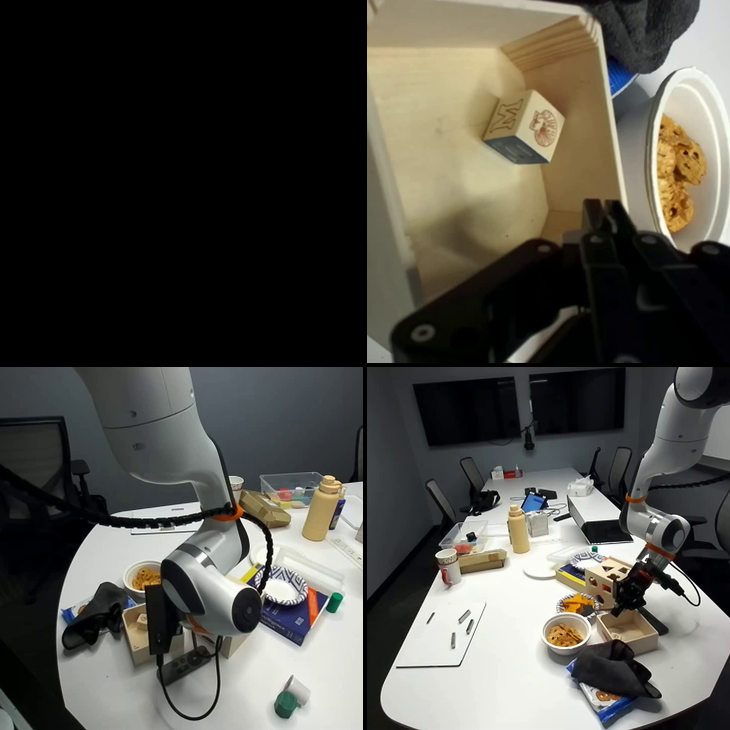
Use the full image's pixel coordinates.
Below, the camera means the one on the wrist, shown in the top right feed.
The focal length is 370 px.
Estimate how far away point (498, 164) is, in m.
0.220
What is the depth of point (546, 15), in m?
0.172
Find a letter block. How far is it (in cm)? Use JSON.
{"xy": [522, 128], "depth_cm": 19.3}
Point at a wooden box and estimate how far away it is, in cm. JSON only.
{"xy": [379, 166], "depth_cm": 11.3}
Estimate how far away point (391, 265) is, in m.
0.125
